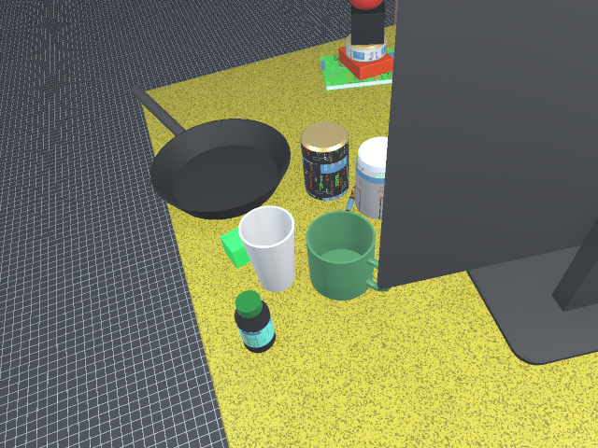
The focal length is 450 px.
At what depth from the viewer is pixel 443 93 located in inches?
12.68

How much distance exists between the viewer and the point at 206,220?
2.423ft

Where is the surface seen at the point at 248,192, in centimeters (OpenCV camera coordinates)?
(-8.6, -5.3, 76.9)

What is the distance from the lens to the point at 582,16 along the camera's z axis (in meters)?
0.299

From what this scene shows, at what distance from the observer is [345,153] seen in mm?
686

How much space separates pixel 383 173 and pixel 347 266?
0.156 metres

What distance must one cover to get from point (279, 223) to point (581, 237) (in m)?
0.353

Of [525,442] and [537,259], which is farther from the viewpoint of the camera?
[537,259]

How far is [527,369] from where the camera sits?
1.747 feet

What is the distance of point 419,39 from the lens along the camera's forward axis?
11.33 inches

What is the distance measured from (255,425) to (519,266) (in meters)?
0.402

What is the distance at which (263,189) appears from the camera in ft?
2.532

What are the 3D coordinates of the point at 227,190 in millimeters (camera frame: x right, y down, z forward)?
(-122, -57, 776)

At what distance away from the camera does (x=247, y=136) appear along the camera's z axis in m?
0.850

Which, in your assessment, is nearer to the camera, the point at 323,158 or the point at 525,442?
the point at 525,442

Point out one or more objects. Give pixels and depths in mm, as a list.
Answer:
- mug (342,245): 665 mm
- cup (274,257): 563 mm
- pan (217,164): 825 mm
- bottle (254,322): 527 mm

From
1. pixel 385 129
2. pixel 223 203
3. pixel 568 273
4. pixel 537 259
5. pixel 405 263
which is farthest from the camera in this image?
pixel 385 129

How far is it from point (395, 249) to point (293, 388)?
220 mm
